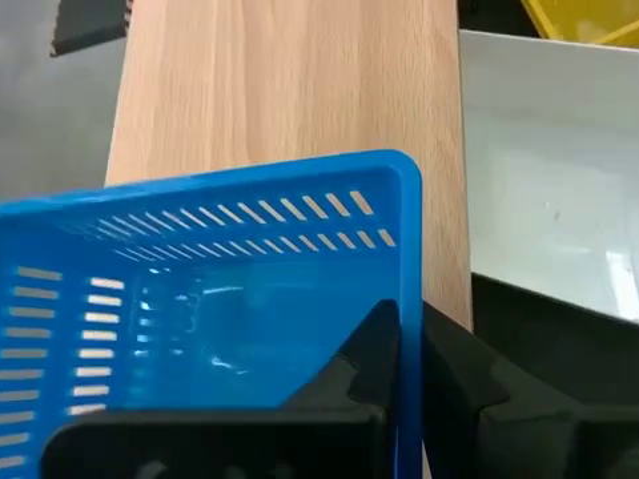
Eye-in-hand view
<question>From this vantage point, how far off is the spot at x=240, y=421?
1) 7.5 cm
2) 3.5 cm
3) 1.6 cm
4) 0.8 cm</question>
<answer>2</answer>
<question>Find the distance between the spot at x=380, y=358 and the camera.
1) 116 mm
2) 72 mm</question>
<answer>2</answer>
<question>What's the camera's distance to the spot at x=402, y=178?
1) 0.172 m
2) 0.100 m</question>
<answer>2</answer>
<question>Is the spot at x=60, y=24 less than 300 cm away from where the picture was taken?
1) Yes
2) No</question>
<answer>1</answer>
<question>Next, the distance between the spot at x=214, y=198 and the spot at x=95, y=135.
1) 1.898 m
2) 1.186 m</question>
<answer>1</answer>
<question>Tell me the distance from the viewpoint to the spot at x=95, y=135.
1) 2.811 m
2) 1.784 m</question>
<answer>2</answer>
